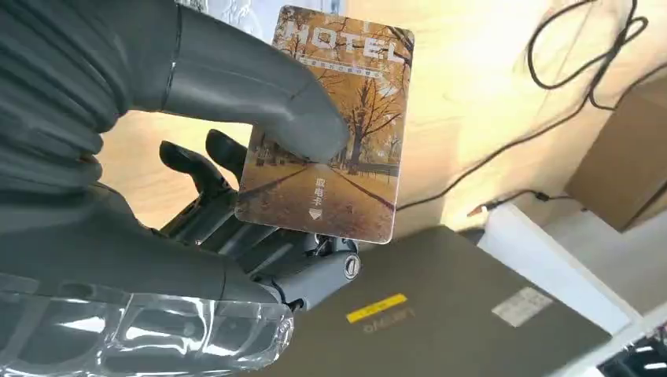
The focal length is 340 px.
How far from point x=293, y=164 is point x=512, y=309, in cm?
Around 35 cm.
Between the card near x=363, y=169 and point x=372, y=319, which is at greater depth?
Point x=372, y=319.
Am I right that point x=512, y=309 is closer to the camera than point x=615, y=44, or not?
Yes.
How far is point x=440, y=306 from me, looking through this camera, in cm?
Around 38 cm.
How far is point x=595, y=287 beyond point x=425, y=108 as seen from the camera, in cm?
Around 9 cm.
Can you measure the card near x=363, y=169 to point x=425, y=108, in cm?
Around 27 cm.
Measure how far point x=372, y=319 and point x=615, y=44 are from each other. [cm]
Around 45 cm.
